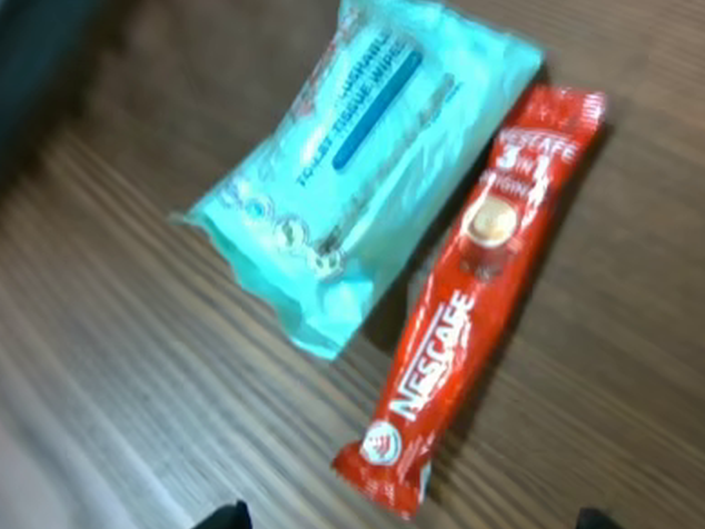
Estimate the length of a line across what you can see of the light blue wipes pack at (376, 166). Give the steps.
True size ≈ 6.0 cm
Edges: (293, 107), (436, 210)
Size in the image = sqrt((436 - 293)^2 + (210 - 107)^2) = 176 px
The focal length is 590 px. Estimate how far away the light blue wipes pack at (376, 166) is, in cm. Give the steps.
Distance from the camera = focal length * true size / size in the image = 590 * 6.0 / 176 = 20.1 cm
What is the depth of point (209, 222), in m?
0.212
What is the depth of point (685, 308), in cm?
18.6
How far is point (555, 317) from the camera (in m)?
0.198
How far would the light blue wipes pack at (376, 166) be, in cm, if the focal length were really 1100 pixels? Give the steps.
Distance from the camera = focal length * true size / size in the image = 1100 * 6.0 / 176 = 37.5 cm
